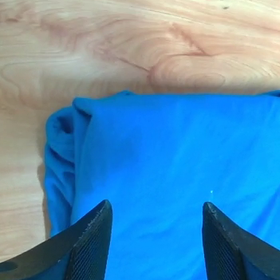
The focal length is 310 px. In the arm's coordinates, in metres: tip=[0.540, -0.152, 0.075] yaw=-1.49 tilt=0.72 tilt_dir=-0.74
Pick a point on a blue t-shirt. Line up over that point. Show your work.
Blue t-shirt: at (201, 173)
Where the gripper would land: (121, 181)
Offset right in the image ≈ 0.062 m
Offset up in the image ≈ -0.010 m (measured in the arm's xy plane; from this camera angle, the point appears above the landing spot)
Image right, in the arm's axes = (cos(yaw), sin(yaw)) = (cos(-1.49), sin(-1.49)) = (0.081, -0.997)
Image up, in the arm's axes = (-sin(yaw), cos(yaw)) = (0.997, 0.081)
Move = offset right · image right + offset up · image up = 0.062 · (0.081, -0.997) + (-0.010) · (0.997, 0.081) = (-0.005, -0.063) m
Target = tip + move = (0.540, -0.152) + (-0.005, -0.063) = (0.535, -0.215) m
Length of the move = √((-0.005)² + (-0.063)²) = 0.063 m
Lined up already (within 0.02 m)? 0.063 ≥ 0.02, so no
